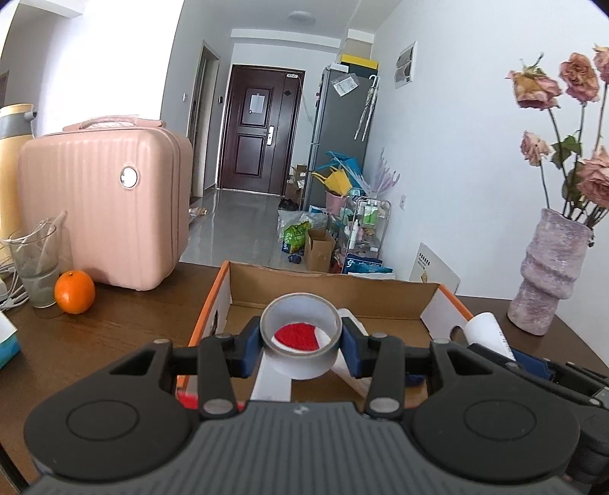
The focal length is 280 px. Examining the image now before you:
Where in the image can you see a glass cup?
(34, 267)

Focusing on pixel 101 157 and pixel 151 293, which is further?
pixel 151 293

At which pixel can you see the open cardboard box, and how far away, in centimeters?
(327, 288), 39.6 centimeters

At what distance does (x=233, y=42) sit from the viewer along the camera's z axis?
138.94 inches

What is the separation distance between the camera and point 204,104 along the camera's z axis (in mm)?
3343

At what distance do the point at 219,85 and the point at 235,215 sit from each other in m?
2.00

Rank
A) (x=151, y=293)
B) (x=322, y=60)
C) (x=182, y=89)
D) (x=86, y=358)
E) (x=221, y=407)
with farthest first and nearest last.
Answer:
(x=322, y=60), (x=182, y=89), (x=151, y=293), (x=86, y=358), (x=221, y=407)

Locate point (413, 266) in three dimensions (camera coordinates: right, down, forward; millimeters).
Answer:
(595, 67, 1454)

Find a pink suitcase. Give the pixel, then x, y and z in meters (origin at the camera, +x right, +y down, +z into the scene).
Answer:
(107, 206), at (-0.257, -0.063, 0.307)

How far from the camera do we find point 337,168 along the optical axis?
8.270 feet

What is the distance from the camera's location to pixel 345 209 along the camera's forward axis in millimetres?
2211

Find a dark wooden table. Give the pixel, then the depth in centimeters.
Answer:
(126, 323), 31.2 centimeters

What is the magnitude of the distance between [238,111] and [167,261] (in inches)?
172.30

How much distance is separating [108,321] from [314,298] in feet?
1.02

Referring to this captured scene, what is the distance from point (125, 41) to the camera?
67.76 inches

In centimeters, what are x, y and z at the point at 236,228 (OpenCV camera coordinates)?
(-69.9, -26.9, 298.3)

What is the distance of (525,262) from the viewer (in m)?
0.44

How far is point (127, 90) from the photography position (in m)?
1.93

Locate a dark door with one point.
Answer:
(258, 129)

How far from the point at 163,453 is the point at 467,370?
92mm

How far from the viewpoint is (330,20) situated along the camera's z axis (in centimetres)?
270.0

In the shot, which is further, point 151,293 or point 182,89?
point 182,89
